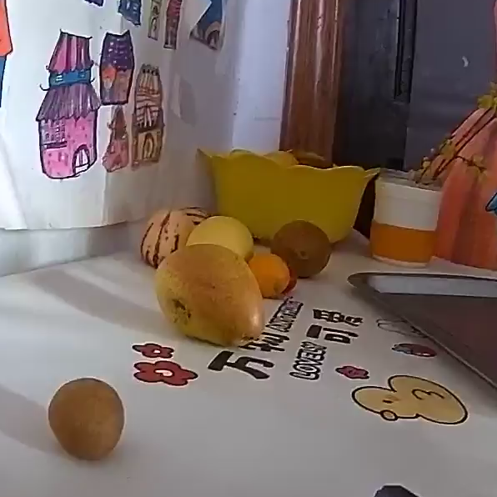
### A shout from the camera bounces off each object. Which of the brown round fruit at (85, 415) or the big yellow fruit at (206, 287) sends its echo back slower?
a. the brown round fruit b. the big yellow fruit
b. the big yellow fruit

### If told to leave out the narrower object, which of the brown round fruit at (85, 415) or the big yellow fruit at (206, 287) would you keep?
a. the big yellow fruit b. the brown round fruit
a. the big yellow fruit

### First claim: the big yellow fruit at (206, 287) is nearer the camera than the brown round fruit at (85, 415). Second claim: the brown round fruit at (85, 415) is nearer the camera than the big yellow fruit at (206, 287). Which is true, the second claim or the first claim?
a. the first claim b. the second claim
b. the second claim

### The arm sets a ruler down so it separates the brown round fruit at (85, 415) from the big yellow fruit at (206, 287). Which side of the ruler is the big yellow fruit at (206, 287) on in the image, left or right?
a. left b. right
b. right

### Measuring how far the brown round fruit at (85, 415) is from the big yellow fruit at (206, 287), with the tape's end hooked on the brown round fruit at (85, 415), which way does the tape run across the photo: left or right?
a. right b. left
a. right

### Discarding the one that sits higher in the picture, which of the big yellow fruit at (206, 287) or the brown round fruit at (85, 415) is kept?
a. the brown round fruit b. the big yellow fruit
a. the brown round fruit

